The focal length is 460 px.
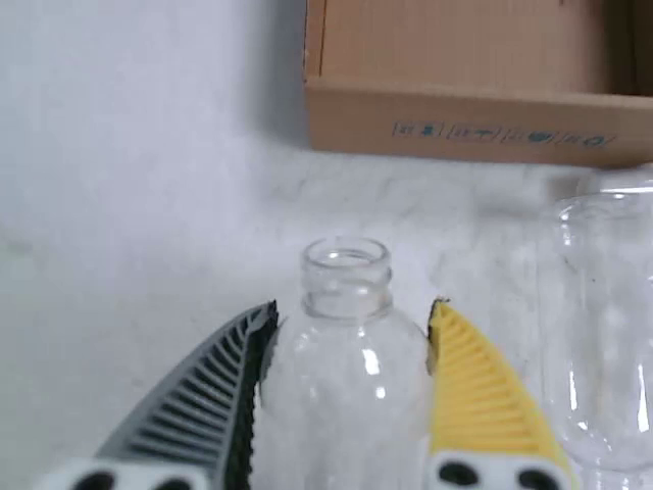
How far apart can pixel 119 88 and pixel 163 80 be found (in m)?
0.023

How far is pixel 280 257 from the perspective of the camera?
0.216 m

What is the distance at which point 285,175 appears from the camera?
0.227 meters

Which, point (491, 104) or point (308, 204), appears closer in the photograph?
point (491, 104)

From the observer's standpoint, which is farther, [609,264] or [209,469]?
[609,264]

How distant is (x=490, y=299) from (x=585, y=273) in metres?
0.045

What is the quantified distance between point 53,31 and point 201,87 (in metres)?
0.092

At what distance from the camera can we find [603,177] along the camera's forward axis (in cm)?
22.0

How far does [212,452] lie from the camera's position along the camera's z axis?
82 mm

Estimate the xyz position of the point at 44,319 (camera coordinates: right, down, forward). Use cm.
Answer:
(-12.8, 3.3, 21.0)

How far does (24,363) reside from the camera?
20.5 cm

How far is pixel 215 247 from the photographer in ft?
0.716

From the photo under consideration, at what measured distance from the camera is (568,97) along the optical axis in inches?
6.82

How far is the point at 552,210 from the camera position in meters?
0.219

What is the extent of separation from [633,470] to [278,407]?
0.167 m

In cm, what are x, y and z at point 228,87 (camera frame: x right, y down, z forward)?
(-5.2, -8.3, 24.2)

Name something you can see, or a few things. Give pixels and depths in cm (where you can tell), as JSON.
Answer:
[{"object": "cardboard box", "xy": [459, 118], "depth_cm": 18.8}, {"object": "clear plastic bottle", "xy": [347, 377]}]
